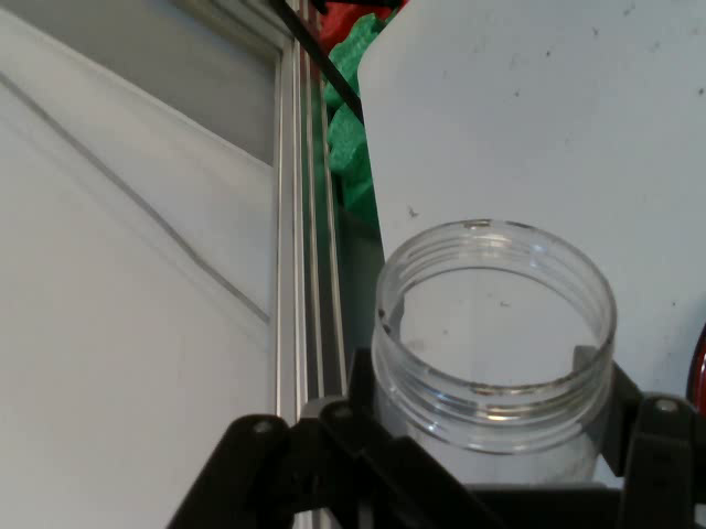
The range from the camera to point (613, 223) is 39.3 cm.
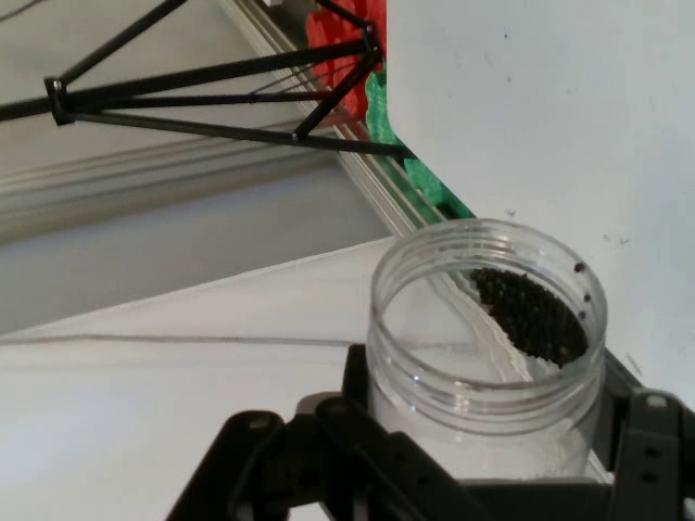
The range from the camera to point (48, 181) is 106.1 cm.
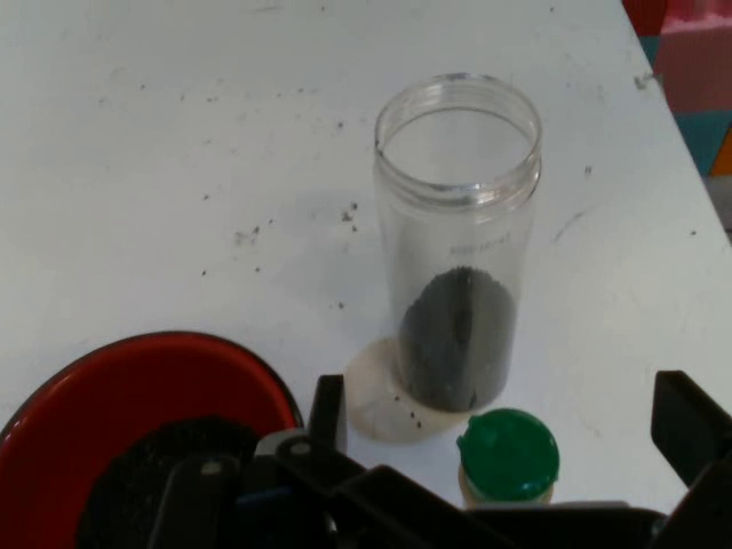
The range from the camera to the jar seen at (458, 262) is 27.1 cm.
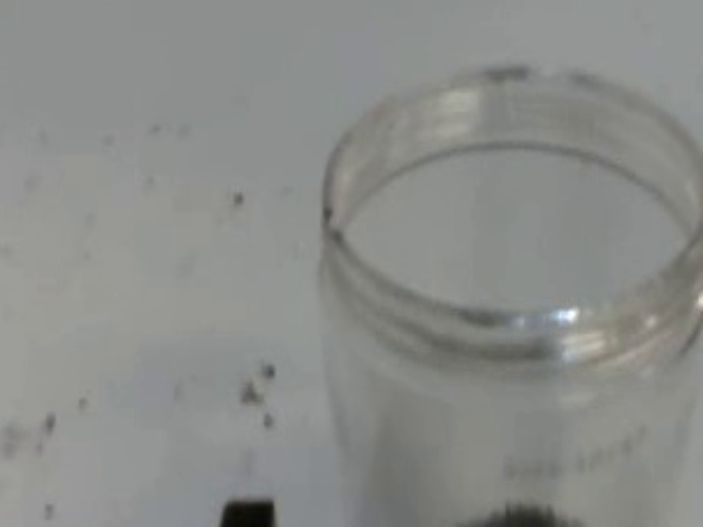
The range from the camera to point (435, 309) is 20.6 cm.
